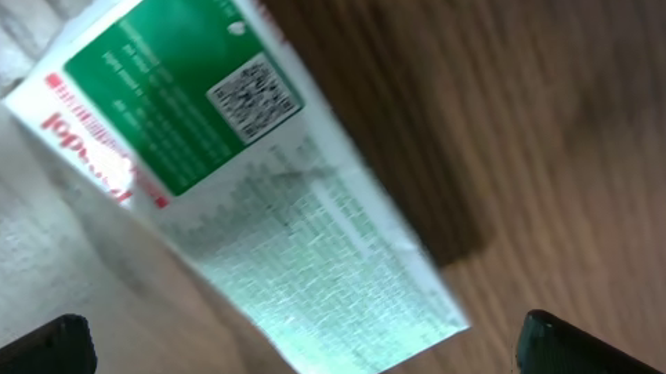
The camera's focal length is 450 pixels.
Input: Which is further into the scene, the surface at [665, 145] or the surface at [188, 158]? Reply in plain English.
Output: I think the surface at [665, 145].
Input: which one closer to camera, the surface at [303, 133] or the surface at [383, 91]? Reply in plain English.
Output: Pretty sure it's the surface at [303, 133].
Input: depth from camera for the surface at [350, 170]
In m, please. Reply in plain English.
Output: I'd say 0.104 meters.
